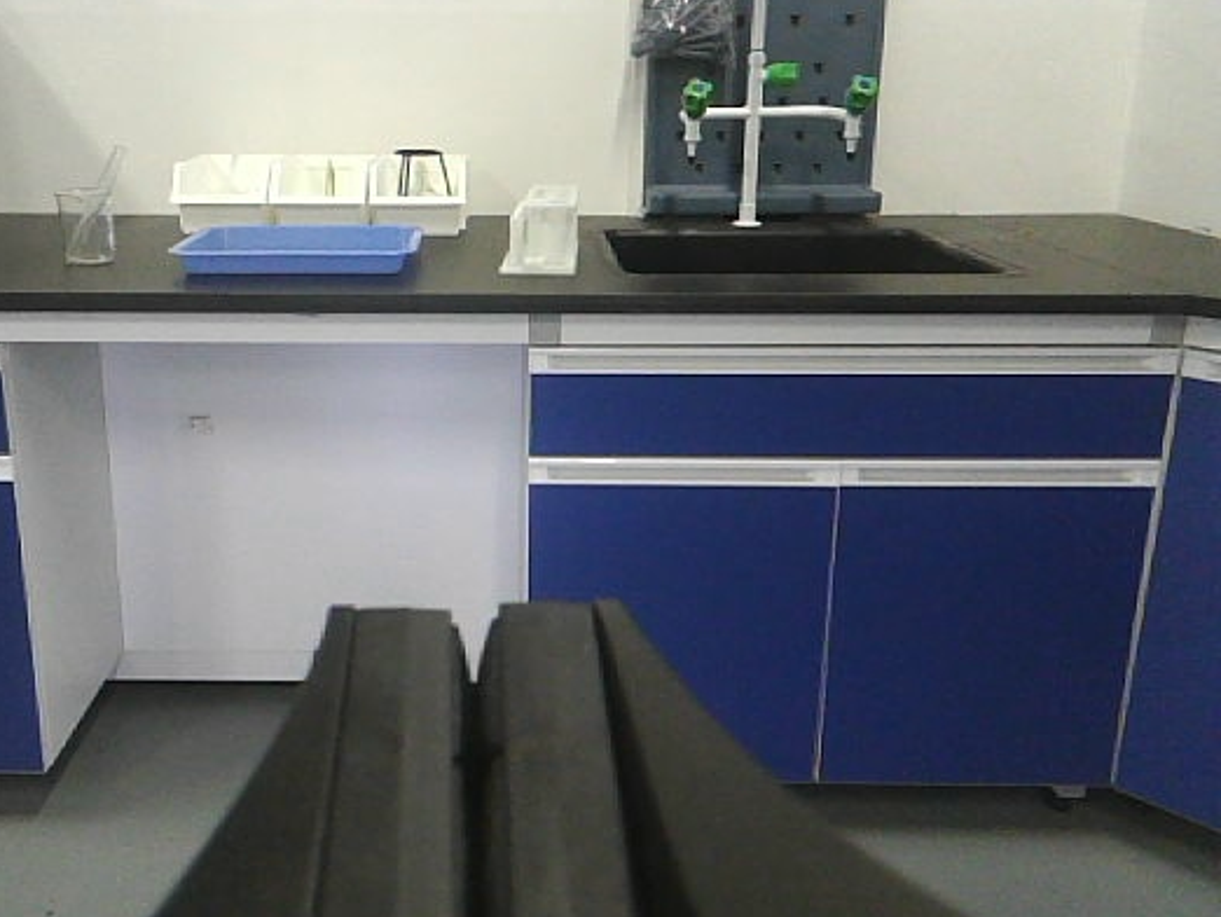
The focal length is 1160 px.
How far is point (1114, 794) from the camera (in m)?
1.660
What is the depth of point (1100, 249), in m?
1.696
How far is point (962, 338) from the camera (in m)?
1.412
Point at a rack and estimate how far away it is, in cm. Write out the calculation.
Location: (543, 232)
Edge pixels: (511, 230), (576, 230)
Apparent size = 576 − 511 = 65 px
True size ≈ 8.7 cm
Depth = focal length × true size / apparent size = 1160 × 8.7 / 65 = 155.3 cm
